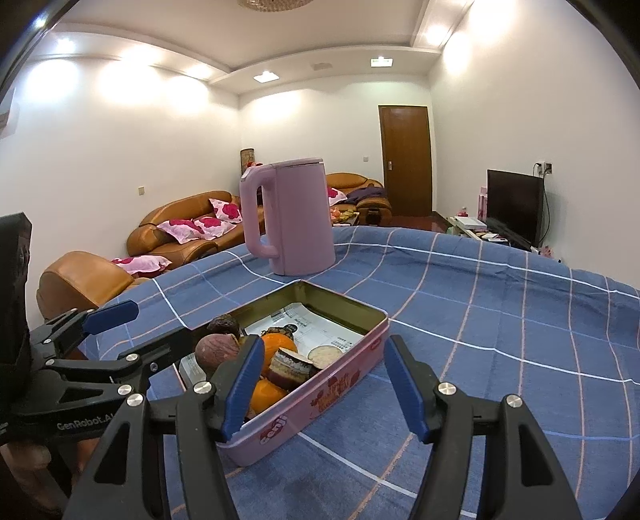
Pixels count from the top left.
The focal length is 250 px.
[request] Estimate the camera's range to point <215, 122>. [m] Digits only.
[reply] 3.26
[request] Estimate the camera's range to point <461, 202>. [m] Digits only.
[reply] 2.77
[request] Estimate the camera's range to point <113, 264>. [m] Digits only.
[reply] 0.87
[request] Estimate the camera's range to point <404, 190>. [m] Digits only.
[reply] 4.03
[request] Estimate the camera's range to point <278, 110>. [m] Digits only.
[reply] 3.76
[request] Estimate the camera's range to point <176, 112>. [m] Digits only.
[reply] 2.37
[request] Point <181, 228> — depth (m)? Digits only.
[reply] 2.09
